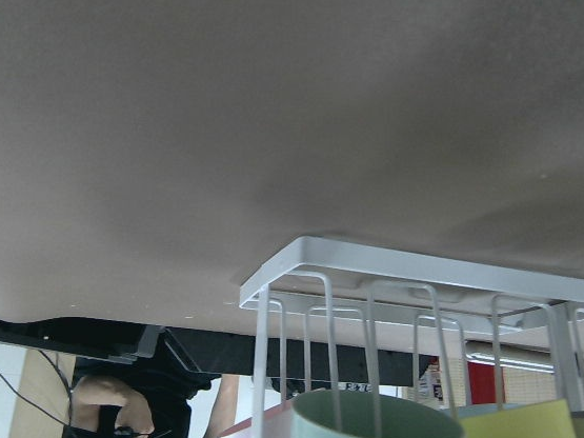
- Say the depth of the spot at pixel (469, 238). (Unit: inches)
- I'd say 9.0 inches.
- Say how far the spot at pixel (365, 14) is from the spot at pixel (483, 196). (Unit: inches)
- My estimate is 4.1 inches.
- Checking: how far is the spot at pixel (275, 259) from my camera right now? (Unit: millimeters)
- Roughly 269 millimeters.
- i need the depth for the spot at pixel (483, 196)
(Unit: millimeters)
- Maybe 184 millimeters.
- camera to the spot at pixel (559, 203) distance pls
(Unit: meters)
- The depth is 0.186 meters.
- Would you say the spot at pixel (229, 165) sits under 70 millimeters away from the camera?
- no
